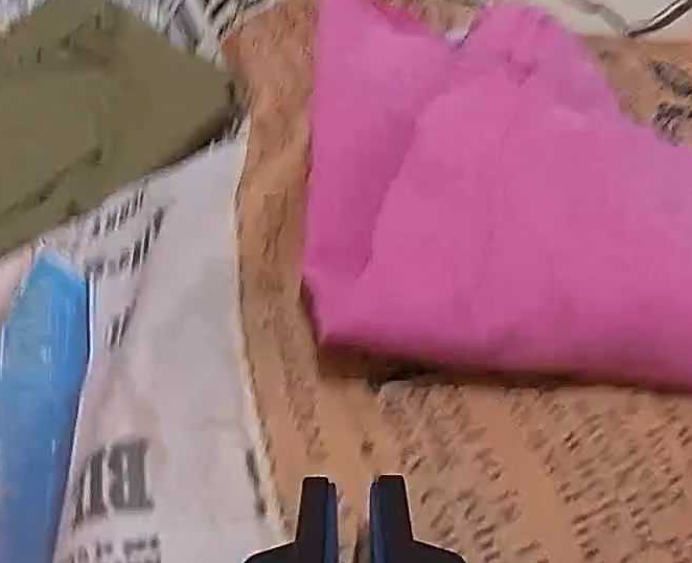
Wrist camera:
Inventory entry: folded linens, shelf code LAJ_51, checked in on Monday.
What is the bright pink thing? A folded piece of cloth
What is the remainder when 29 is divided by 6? 5
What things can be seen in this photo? A folded pink cloth, an olive green item, a blue item and the gripper's dark tips are seen over a surface with newspaper-style print.
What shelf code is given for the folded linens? LAJ_51
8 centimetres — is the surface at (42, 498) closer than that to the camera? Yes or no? no
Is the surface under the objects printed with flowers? No, it has newspaper-style print
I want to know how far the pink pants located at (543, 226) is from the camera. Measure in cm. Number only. 17.2
